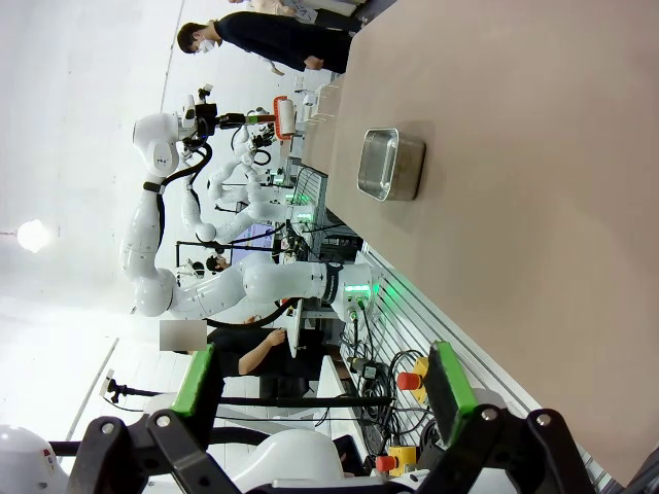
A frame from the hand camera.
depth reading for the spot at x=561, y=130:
315 mm
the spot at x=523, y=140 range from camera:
373 mm
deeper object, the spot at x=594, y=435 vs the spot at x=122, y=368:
the spot at x=122, y=368
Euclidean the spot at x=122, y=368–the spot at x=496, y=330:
3969 mm
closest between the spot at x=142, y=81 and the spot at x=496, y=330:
the spot at x=496, y=330
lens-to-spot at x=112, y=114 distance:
3643 mm
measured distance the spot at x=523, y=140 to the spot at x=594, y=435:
318 mm
